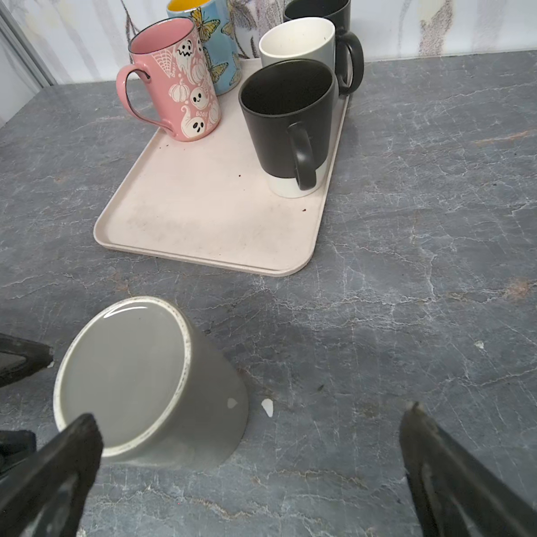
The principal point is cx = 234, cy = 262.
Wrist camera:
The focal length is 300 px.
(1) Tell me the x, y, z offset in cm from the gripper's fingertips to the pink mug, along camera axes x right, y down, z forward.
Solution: -9.4, -27.1, 25.7
